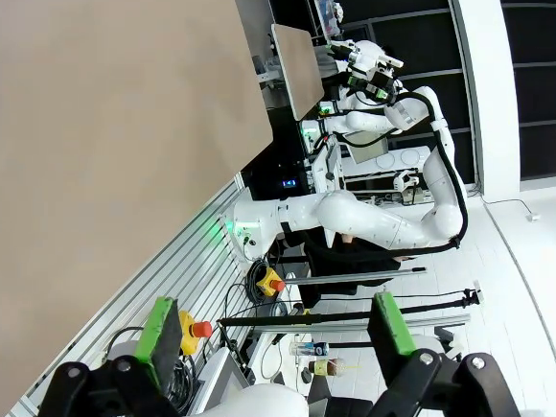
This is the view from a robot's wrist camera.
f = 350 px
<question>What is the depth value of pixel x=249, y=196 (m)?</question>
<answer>1.253 m</answer>
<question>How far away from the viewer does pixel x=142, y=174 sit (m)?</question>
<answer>0.556 m</answer>
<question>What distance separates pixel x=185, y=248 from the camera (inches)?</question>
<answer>34.6 in</answer>
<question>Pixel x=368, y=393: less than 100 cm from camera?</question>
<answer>No</answer>
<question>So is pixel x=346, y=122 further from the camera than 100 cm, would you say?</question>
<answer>Yes</answer>
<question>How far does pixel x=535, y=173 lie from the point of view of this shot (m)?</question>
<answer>3.853 m</answer>
